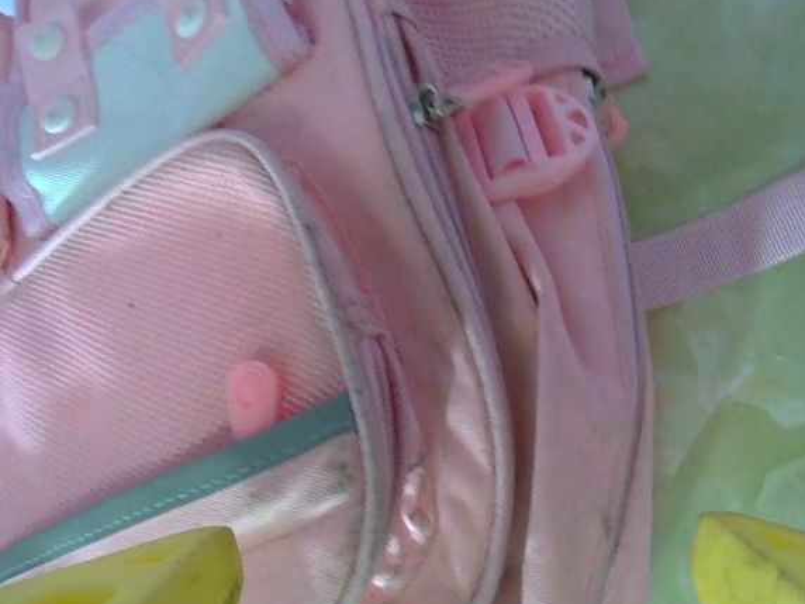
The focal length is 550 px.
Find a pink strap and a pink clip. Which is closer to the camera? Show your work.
Pink strap: pixel (760, 225), depth ≈ 18.8 cm
Pink clip: pixel (542, 127), depth ≈ 15.6 cm
Compare the depths: 15.6 < 18.8
Closer: pink clip
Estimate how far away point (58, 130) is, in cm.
19.0
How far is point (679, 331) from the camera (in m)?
0.20
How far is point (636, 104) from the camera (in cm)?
21.2
